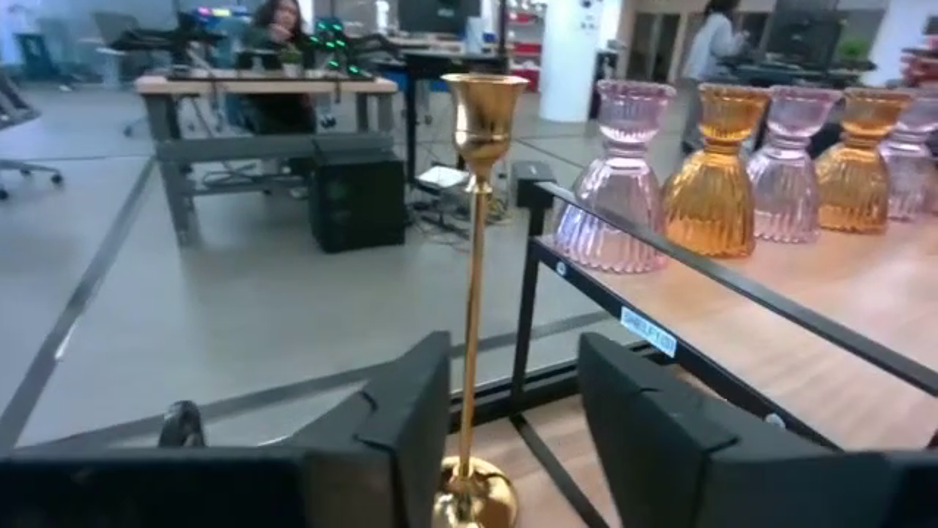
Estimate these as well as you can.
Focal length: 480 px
the end amber holder at x=852, y=166 left/right of gripper ... Right.
vertical gripper jog to the end amber holder at x=852, y=166 in wrist frame ... Up 1.0cm.
finger-to-gold candlestick at x=477, y=500 gap ... 18.5cm.
the end amber holder at x=852, y=166 forward distance from tips along the approach axis ... 24.0cm.
